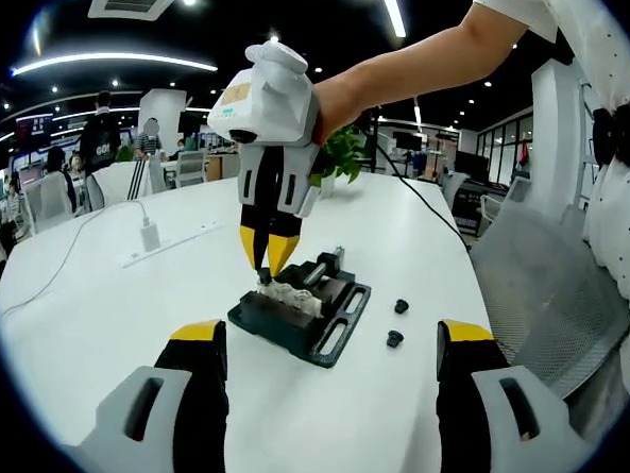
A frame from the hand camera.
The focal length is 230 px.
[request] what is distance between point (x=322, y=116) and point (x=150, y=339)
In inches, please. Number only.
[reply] 11.7
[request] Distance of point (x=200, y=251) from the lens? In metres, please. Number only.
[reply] 0.399
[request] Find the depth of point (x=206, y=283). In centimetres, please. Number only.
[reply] 30.5
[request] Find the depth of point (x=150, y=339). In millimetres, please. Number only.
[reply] 185
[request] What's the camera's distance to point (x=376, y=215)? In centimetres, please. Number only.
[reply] 69.4
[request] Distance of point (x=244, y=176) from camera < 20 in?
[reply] Yes
